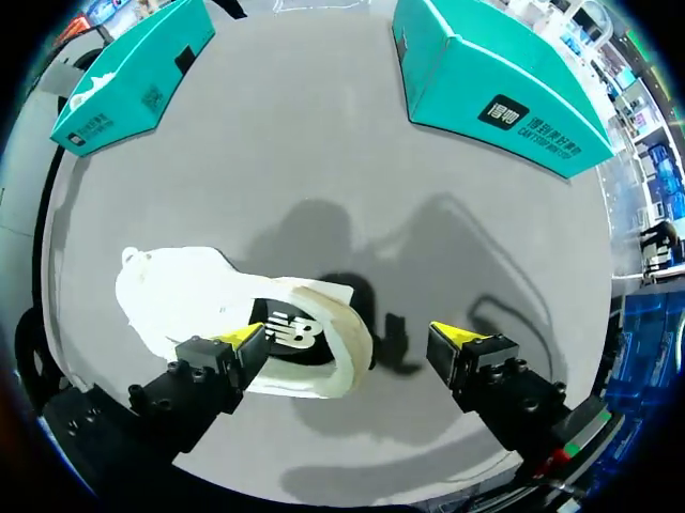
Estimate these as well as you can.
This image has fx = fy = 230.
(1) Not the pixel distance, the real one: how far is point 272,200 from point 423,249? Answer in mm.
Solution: 173 mm
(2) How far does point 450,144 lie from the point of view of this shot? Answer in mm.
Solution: 256 mm
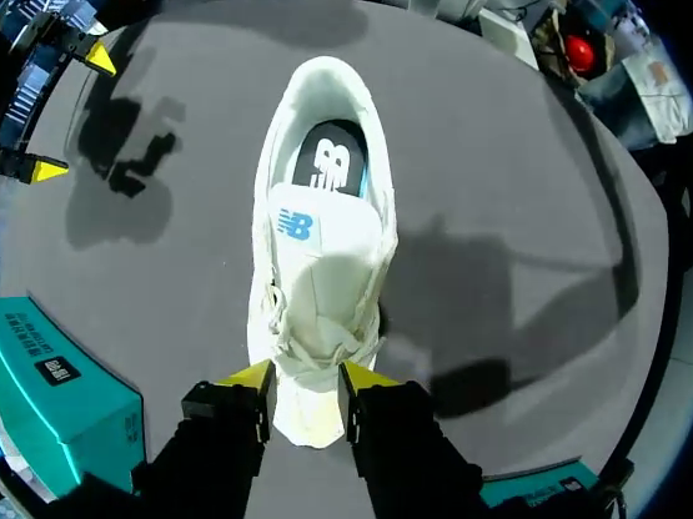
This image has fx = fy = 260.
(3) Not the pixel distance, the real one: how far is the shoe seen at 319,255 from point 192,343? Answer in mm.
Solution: 196 mm
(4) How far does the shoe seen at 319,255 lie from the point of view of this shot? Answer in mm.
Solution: 129 mm
